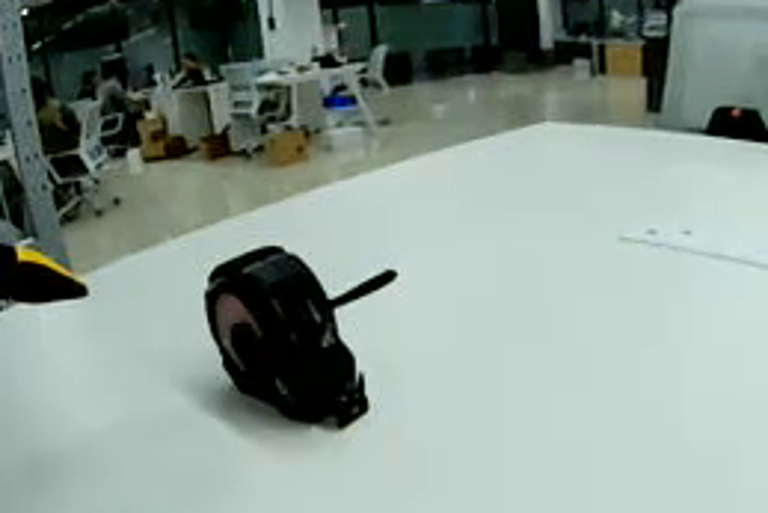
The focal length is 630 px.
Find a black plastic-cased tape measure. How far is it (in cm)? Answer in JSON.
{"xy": [271, 312], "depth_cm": 32.2}
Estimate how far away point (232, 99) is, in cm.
494.6
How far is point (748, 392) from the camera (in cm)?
31.6
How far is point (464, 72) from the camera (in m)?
5.830
